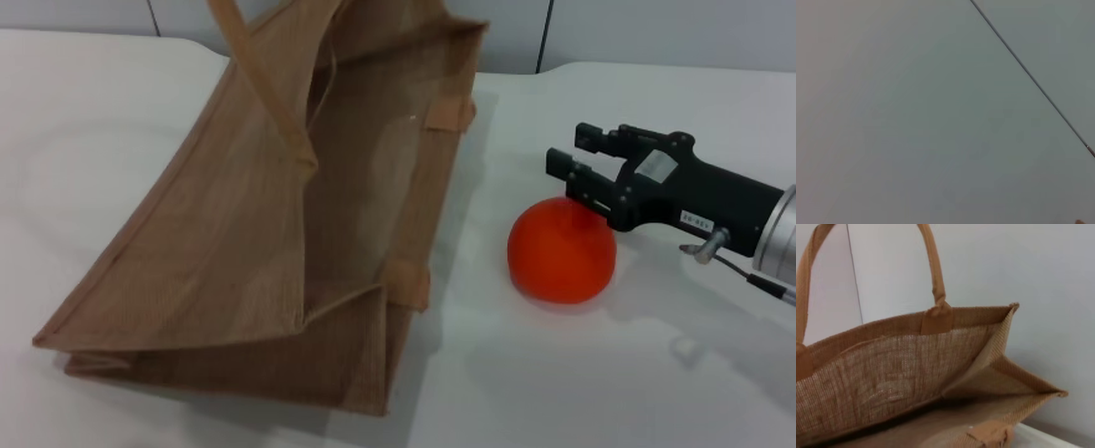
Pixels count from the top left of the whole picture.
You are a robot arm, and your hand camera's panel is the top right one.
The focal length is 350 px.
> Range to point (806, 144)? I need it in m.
Close to 0.340 metres.
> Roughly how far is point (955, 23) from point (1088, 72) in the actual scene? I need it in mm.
Close to 196 millimetres.
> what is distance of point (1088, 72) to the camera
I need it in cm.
46.1 centimetres, roughly.
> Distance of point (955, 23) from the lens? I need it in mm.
About 384 millimetres.
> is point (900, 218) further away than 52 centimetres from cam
No
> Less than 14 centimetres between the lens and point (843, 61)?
No
